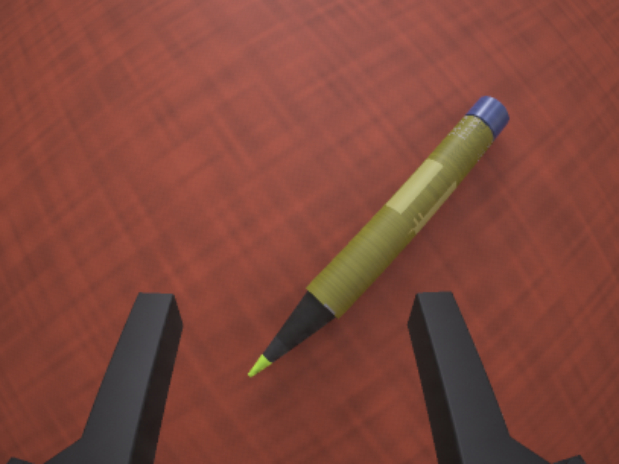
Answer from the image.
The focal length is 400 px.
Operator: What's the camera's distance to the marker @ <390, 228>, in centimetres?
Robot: From where the picture was taken, the marker @ <390, 228> is about 13 centimetres away.
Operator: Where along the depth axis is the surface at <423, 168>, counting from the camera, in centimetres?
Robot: Relative to the camera, the surface at <423, 168> sits at a depth of 14 centimetres.
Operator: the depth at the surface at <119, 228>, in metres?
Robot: The surface at <119, 228> sits 0.14 metres from the camera.
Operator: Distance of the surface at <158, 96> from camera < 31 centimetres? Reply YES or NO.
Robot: YES
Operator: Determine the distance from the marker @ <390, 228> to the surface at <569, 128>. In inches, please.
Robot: Taking depth into account, the marker @ <390, 228> and the surface at <569, 128> are 4 inches apart.
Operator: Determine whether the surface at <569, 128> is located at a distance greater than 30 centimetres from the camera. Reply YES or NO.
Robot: NO
